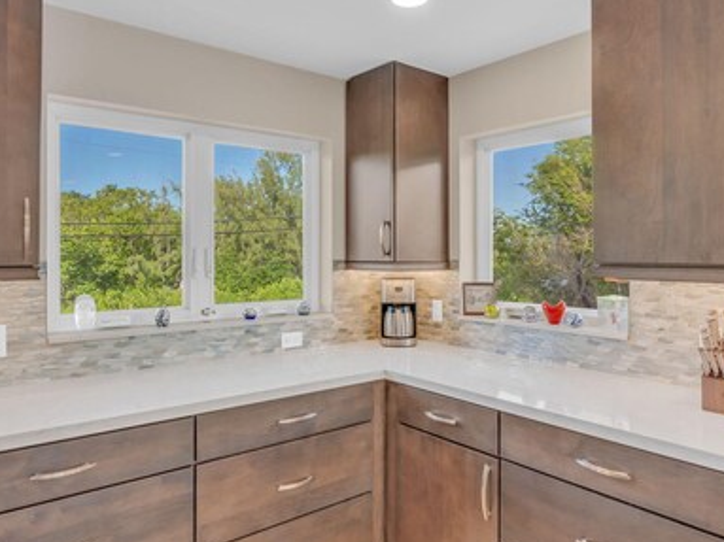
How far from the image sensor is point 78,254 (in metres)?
2.38

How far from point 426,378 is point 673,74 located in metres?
1.36

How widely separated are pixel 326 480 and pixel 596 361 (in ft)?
3.88

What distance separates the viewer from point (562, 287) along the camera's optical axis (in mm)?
2598

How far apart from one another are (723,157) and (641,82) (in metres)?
0.37

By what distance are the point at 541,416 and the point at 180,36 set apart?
2116mm

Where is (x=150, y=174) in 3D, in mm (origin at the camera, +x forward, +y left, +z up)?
(2573, 937, 433)

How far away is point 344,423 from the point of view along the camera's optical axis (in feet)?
7.57

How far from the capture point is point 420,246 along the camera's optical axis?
114 inches

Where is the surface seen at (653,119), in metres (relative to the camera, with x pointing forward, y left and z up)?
(1.77, -0.93, 0.48)

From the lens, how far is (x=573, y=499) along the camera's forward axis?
1.75 meters

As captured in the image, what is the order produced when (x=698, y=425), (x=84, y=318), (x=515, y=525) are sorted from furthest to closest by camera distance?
(x=84, y=318)
(x=515, y=525)
(x=698, y=425)

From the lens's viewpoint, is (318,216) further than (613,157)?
Yes

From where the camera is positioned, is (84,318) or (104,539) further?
(84,318)

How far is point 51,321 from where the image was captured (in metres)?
2.32

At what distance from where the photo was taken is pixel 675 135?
1.71m

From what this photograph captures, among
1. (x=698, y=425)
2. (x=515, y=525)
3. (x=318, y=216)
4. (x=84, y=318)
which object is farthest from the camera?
(x=318, y=216)

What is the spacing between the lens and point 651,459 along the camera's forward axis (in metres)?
1.55

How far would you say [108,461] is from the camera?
1.78 metres

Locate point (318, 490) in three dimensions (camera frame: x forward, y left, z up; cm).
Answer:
(224, 16, -83)

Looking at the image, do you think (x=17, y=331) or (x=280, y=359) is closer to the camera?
(x=17, y=331)

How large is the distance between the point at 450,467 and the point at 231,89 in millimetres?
1914

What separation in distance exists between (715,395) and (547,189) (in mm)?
1225
